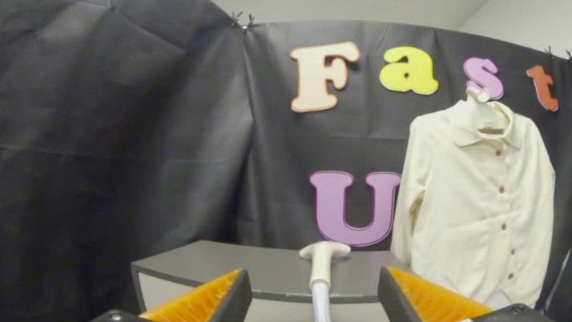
> the depth at the cabinet @ (274, 268)?
45.8 cm
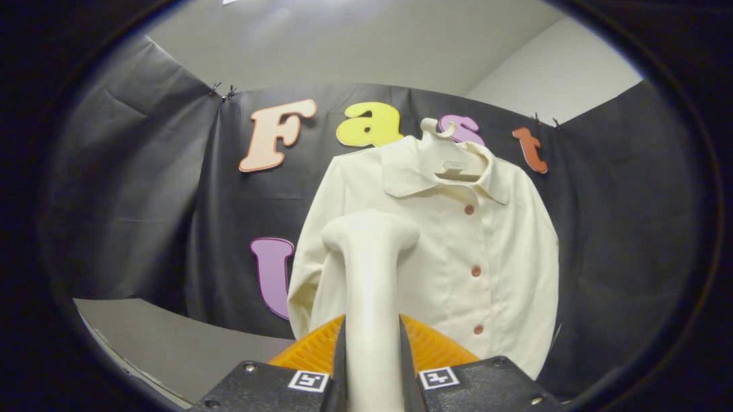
> the depth at the spot at pixel (220, 141)?
66.6 cm
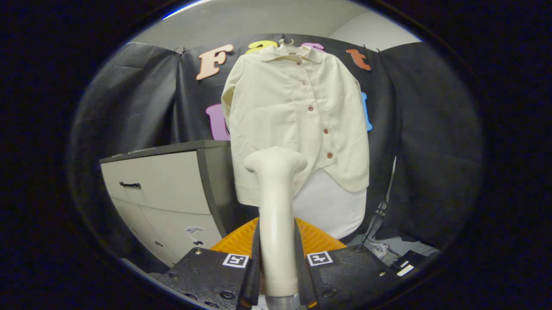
> the depth at the spot at pixel (161, 162)?
21.5 cm
